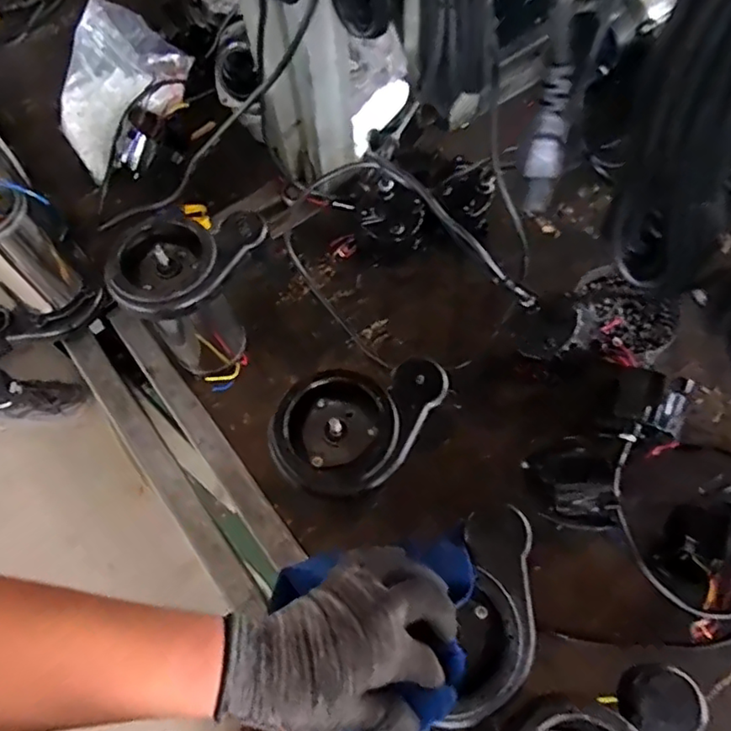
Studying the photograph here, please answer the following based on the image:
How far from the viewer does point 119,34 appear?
86.4cm

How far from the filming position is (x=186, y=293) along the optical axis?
1.958ft

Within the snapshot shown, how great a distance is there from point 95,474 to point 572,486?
1568 mm

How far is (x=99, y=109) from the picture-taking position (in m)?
0.92

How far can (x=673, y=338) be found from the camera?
716mm

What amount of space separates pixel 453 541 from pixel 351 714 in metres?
0.15

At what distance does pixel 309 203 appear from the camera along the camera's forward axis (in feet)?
2.85

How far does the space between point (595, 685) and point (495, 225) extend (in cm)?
58.1

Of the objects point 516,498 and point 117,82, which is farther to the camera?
point 117,82

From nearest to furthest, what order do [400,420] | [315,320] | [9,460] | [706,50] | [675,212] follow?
[706,50]
[675,212]
[400,420]
[315,320]
[9,460]

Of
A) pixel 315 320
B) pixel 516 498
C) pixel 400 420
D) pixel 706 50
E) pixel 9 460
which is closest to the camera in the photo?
pixel 706 50

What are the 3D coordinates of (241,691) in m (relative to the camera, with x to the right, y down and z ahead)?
(-0.079, 0.209, 0.370)

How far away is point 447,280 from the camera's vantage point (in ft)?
2.64

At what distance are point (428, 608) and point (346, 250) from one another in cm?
55.3

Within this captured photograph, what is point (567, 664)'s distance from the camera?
1.944ft

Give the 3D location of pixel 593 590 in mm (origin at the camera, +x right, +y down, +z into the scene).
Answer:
(243, 240, 611)

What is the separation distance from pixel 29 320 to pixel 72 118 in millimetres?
338

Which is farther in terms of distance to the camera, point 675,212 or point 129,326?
point 129,326

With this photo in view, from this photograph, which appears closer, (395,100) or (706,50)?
(706,50)

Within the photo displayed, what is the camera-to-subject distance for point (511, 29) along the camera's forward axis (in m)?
1.00

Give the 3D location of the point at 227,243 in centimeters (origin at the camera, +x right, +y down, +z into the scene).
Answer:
(-14.4, -12.7, 62.3)

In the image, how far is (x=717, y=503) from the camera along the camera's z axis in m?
0.58

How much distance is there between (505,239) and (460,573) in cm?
52.0
